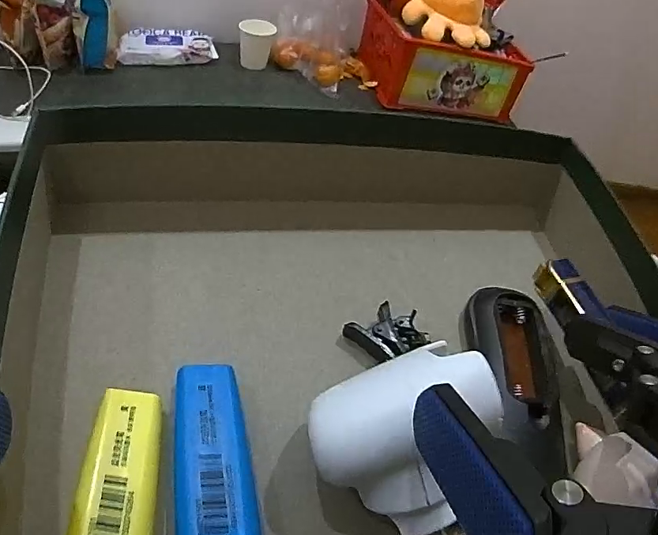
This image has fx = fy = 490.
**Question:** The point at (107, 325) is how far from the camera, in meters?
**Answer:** 0.174

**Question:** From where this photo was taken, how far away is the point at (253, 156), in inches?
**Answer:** 8.2

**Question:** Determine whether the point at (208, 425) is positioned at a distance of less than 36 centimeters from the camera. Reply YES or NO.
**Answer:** YES.

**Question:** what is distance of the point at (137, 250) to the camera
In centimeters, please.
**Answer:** 19.9

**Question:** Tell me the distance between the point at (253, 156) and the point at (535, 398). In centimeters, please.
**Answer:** 16.0

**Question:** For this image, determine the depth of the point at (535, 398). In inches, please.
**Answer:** 7.4

